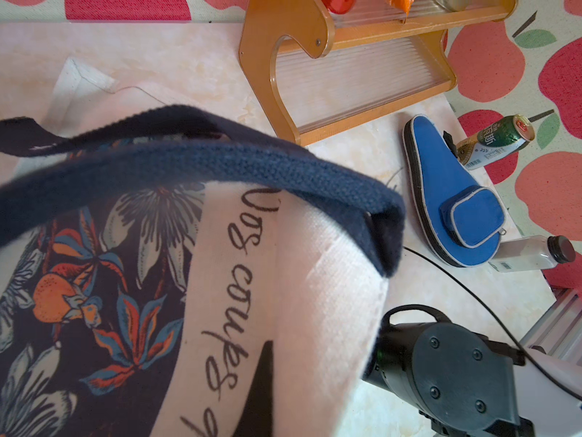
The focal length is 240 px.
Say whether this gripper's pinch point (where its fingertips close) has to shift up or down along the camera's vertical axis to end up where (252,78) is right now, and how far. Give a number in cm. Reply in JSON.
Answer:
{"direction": "up", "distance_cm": 26.5}

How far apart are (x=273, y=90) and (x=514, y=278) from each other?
0.595m

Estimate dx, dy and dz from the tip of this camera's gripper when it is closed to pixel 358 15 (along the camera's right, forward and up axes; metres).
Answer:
(0.088, 0.207, 0.282)

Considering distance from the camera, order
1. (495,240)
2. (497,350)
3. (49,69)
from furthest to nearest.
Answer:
(495,240) → (49,69) → (497,350)

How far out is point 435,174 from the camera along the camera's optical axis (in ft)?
1.532

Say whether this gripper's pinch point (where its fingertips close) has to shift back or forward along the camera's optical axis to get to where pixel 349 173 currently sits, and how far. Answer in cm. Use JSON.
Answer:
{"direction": "back", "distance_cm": 1.7}

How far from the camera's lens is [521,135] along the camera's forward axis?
0.466 meters

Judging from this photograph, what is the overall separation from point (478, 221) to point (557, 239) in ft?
0.369

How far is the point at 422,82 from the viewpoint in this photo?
567 millimetres

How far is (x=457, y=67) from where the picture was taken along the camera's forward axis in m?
0.655

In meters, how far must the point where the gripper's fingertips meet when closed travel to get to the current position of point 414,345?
0.135

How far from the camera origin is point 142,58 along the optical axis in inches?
13.73

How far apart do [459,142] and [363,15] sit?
391 mm

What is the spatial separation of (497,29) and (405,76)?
0.225m

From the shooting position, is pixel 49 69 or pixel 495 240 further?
pixel 495 240

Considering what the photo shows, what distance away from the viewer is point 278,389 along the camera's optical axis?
0.067 metres

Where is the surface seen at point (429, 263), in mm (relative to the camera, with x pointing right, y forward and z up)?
(246, 457, -76)

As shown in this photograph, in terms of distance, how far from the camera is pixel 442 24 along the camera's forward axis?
1.250 feet

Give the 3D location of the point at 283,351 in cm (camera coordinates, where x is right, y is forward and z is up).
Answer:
(-0.2, 7.2, -3.6)

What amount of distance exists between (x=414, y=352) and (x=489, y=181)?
58.9 cm

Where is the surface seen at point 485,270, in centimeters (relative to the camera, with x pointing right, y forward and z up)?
(38.1, 51.1, -9.5)

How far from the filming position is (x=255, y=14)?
33.3cm

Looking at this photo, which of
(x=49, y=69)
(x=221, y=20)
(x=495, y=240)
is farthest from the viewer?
(x=495, y=240)

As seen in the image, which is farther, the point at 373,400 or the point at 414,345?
the point at 373,400

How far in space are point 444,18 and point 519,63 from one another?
32.0cm

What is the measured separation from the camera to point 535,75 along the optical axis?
55.1 centimetres
